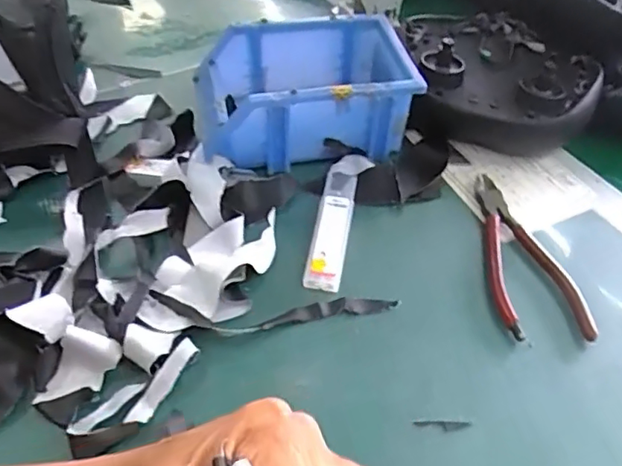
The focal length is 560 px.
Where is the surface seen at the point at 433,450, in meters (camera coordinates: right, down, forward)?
(0.072, 0.127, 0.326)

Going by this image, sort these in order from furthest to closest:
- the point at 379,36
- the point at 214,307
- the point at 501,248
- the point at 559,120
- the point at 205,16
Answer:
the point at 205,16, the point at 379,36, the point at 559,120, the point at 501,248, the point at 214,307

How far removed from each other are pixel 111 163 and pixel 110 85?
0.131 meters

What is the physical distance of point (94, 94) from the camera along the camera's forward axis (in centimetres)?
54.5

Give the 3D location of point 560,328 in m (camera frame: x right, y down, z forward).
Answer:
(0.175, 0.067, 0.387)

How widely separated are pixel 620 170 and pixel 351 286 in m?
0.382

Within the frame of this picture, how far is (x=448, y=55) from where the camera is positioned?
506 millimetres

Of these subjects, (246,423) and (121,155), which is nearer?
(246,423)

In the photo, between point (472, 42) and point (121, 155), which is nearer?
point (121, 155)

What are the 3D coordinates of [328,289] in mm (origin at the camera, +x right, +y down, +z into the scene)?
(12, 39, 393)

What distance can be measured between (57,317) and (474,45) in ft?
1.497

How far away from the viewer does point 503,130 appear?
1.594 feet

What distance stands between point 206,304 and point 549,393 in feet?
0.752

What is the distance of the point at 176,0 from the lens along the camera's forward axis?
2.450ft

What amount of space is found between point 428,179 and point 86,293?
11.06 inches

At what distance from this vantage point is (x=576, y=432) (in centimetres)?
33.5

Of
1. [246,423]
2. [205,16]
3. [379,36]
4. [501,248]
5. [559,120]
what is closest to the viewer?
[246,423]

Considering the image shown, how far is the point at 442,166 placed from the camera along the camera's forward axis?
489 mm

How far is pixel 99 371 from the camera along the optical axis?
1.131 feet

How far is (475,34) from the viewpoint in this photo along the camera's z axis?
58.2cm

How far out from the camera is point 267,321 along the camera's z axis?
1.239 ft

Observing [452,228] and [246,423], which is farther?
[452,228]

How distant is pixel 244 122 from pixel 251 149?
0.102 feet
